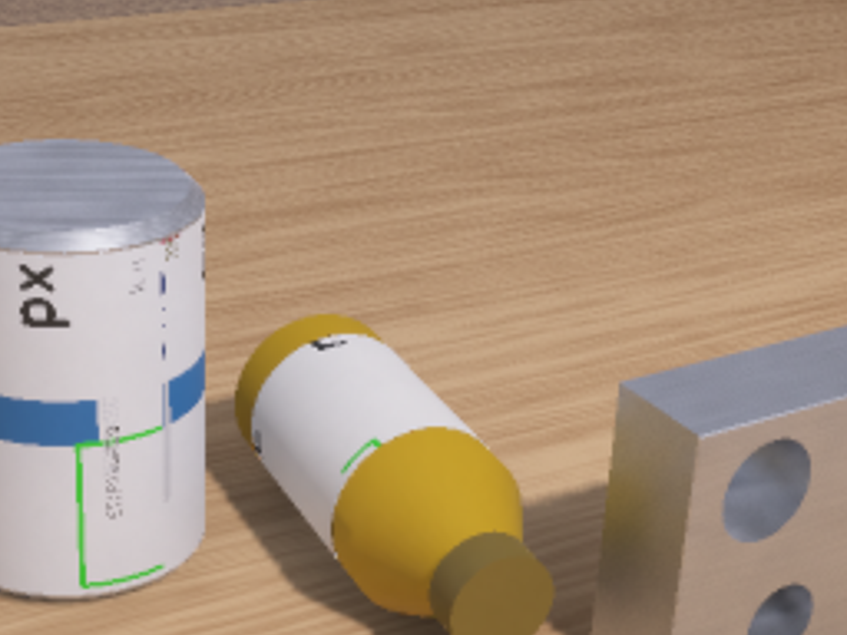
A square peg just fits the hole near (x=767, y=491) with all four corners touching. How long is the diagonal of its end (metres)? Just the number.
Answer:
0.030
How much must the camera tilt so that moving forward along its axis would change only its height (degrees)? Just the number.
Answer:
65
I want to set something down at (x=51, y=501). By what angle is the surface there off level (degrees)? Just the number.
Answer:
90
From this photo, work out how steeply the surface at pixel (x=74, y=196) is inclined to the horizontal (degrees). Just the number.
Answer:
0
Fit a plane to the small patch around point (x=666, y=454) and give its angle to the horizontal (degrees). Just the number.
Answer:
90
